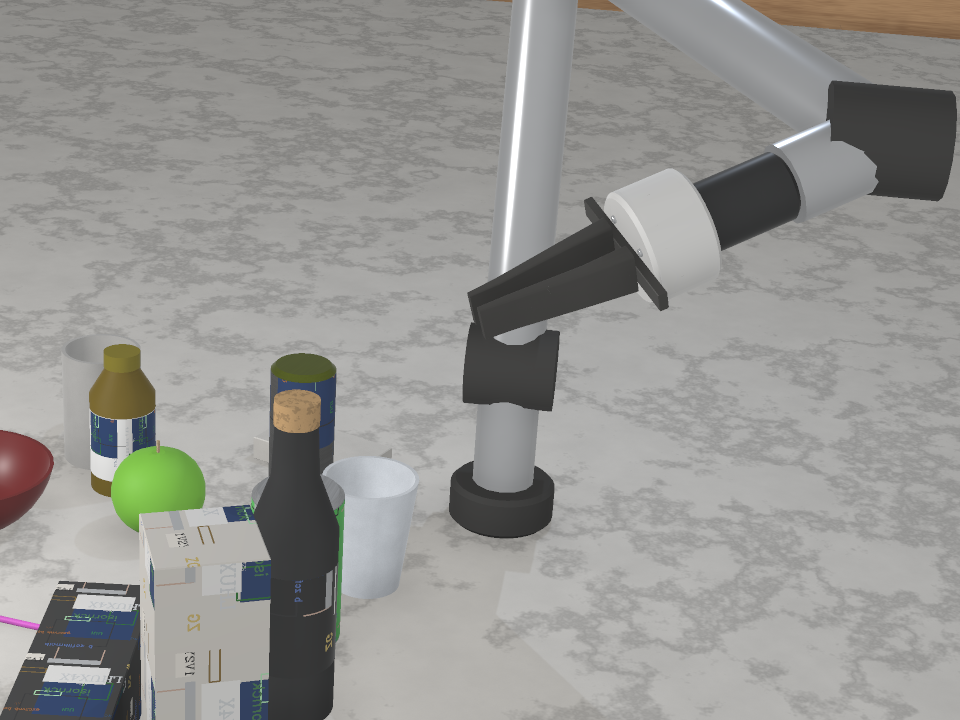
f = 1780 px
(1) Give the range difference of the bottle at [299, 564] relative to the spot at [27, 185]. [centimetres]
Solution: -108.5 cm
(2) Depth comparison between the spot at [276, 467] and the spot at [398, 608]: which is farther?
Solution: The spot at [398, 608]
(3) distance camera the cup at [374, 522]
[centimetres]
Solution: 133.1 cm
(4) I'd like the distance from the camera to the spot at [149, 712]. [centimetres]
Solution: 110.2 cm
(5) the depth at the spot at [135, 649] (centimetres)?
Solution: 116.6 cm
